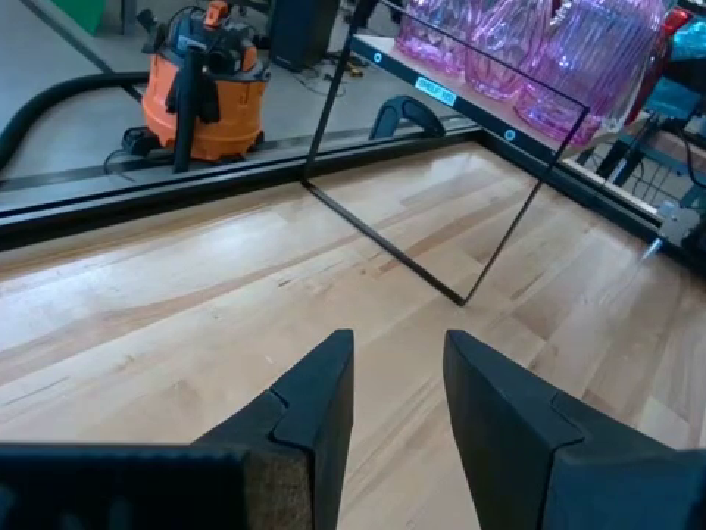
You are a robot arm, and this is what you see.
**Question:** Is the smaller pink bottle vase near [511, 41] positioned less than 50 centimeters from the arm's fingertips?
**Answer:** Yes.

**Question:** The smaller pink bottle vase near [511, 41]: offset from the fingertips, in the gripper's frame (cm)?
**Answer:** 10.0 centimeters to the right, 9.4 centimeters up, 29.6 centimeters forward.

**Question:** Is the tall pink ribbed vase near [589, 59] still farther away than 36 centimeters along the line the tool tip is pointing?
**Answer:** No.

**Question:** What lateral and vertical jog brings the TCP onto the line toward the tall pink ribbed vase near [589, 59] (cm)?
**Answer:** 14.6 centimeters to the right, 8.0 centimeters up.

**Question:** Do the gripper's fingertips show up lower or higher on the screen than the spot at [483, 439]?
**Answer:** Higher.

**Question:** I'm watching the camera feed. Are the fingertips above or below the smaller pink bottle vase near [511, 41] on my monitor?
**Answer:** Below.

